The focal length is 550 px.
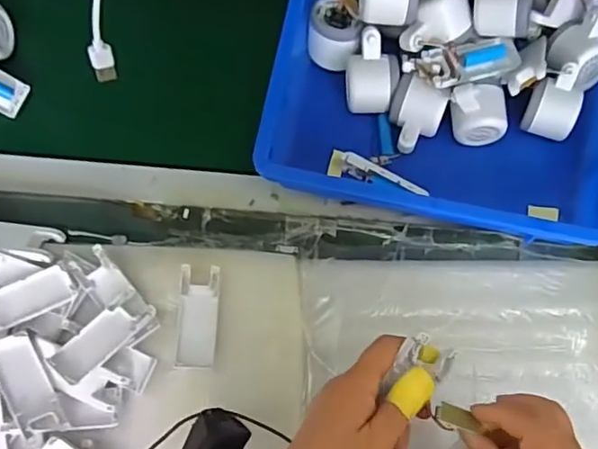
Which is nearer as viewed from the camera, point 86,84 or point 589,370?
point 589,370

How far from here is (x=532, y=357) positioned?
1.774 ft

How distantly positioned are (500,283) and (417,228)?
0.109 metres

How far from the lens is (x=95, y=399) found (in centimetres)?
54.5

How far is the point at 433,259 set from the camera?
0.593 m

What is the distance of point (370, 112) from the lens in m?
0.616

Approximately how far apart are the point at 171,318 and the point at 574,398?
16.96 inches

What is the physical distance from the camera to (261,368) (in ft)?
1.865

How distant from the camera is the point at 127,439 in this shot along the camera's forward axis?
0.542 metres

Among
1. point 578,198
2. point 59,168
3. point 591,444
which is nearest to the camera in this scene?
point 591,444

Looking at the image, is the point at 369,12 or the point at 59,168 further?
the point at 59,168

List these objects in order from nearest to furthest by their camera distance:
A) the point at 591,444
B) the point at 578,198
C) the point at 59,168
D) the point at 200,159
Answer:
the point at 591,444, the point at 578,198, the point at 59,168, the point at 200,159

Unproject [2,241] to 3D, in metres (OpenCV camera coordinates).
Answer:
(-0.286, 0.024, 0.602)

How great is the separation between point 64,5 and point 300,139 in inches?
12.61

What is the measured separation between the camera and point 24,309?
57.8 cm

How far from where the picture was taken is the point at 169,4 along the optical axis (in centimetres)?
79.6

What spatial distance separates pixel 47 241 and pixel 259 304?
223 mm

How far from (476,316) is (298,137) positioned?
0.920ft

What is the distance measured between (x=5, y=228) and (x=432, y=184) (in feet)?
1.447

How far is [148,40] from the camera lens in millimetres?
795

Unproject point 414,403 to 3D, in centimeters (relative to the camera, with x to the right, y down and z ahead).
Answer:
(7.2, 11.2, 32.2)

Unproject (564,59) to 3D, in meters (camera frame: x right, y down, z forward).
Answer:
(0.283, -0.173, 0.572)

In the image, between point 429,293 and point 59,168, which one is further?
point 59,168
